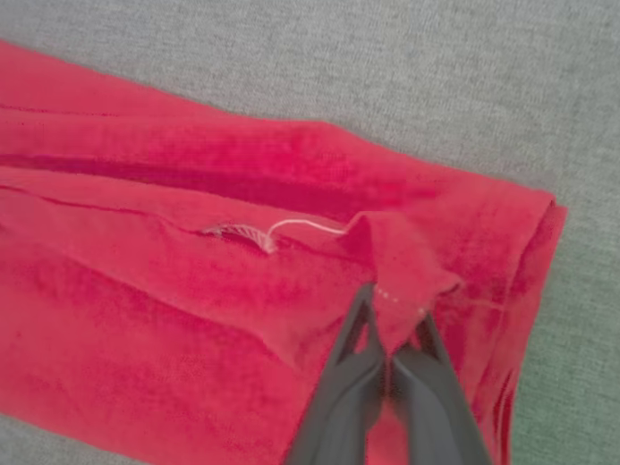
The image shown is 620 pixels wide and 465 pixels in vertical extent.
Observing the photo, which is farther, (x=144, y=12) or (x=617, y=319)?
(x=144, y=12)

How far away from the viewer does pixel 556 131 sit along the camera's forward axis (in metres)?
0.139

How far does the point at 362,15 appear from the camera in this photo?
16.6 cm

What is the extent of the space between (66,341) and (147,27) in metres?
0.130

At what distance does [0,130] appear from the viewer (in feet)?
0.619

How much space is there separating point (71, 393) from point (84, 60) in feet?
0.447

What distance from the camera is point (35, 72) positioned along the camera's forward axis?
192 millimetres

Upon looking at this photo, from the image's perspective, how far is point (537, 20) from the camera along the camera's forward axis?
0.147m

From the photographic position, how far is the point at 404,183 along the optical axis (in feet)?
0.450

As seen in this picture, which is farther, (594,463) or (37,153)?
(37,153)

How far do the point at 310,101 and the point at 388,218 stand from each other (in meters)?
0.062

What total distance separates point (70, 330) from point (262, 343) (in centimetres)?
7.6

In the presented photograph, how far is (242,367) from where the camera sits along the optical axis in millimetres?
154

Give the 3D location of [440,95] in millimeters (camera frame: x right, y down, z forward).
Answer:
(47, -50, 152)

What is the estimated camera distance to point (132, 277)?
164 mm

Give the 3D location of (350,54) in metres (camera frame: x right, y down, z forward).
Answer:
(0.015, -0.068, 0.164)

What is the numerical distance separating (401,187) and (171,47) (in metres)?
0.118

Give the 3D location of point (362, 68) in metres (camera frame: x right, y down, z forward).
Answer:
(0.020, -0.062, 0.162)

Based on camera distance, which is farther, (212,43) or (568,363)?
(212,43)

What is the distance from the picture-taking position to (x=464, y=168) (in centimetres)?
14.5

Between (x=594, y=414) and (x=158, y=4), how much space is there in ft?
0.744
